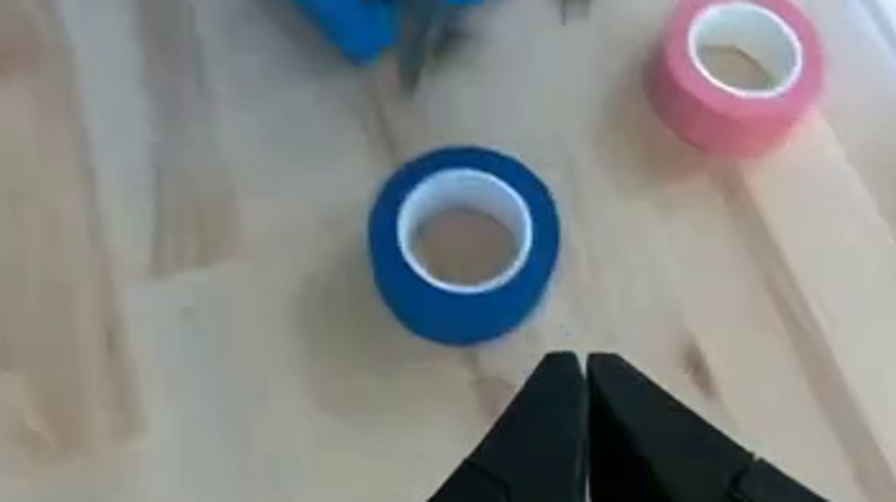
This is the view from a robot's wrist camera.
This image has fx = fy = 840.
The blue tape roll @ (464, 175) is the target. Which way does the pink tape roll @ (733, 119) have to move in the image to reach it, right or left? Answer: Left
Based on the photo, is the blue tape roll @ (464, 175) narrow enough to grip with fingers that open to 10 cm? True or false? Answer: True
